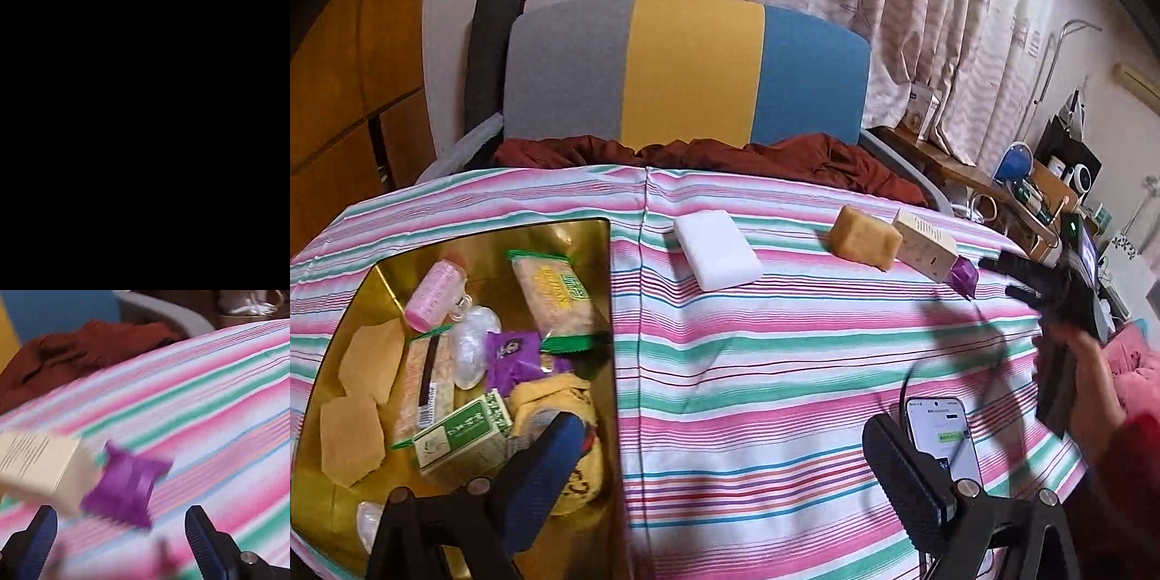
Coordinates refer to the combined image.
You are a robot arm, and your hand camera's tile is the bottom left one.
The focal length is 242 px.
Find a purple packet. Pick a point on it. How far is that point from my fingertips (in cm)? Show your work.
Where the fingertips would meet: at (121, 510), depth ≈ 12.9 cm
Purple packet: at (125, 489), depth ≈ 17.0 cm
Forward = object depth − fingertip depth = 17.0 − 12.9 = 4.1 cm
Right of the fingertips ≈ 0.3 cm
Down from the fingertips ≈ -0.5 cm
Straight-line distance = √(forward² + right² + down²) = √(4.1² + 0.3² + (-0.5)²) = 4.1 cm
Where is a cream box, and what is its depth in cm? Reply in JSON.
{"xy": [43, 467], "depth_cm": 17.3}
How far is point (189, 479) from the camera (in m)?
0.192
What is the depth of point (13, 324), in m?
0.687
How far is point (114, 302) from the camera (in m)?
0.750
